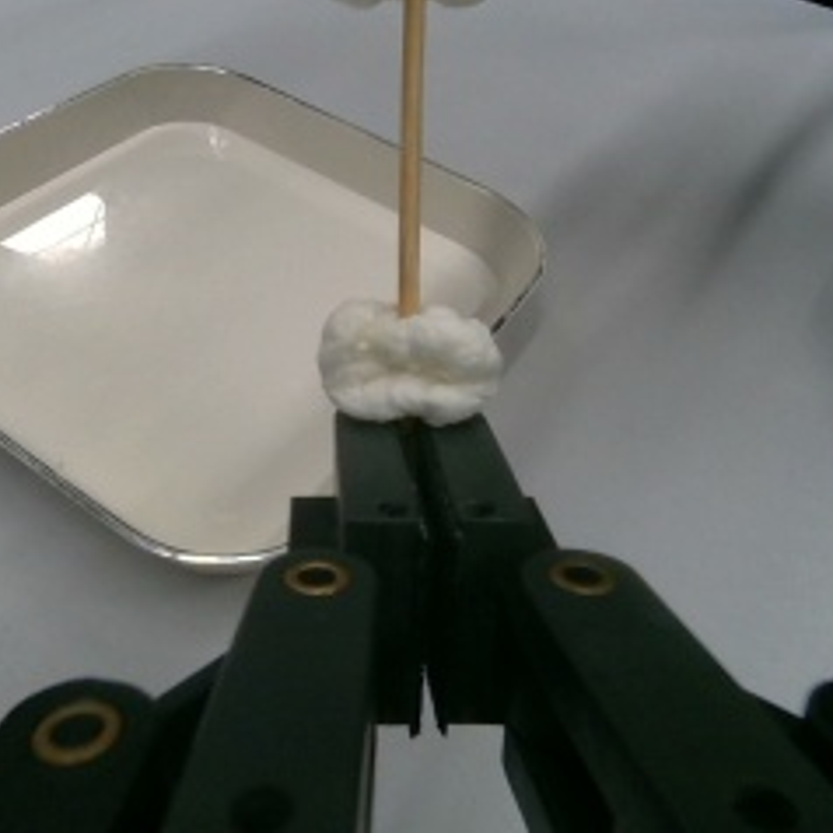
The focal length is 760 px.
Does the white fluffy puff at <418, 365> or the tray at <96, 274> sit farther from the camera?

tray

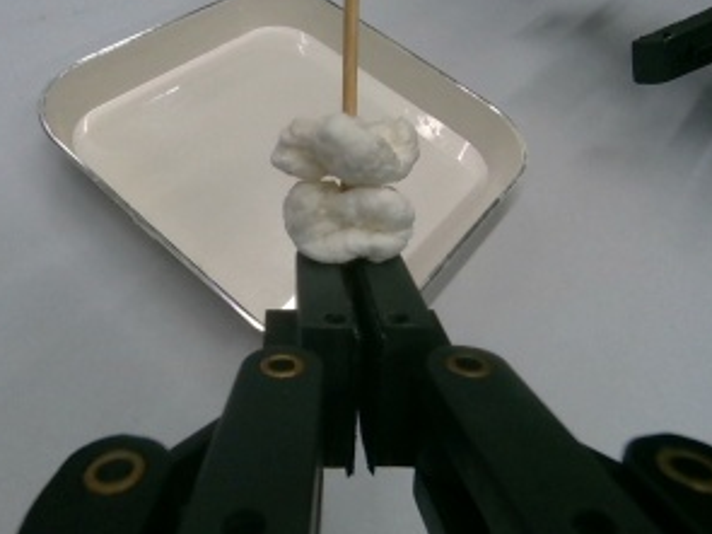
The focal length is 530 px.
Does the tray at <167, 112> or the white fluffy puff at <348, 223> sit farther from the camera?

tray

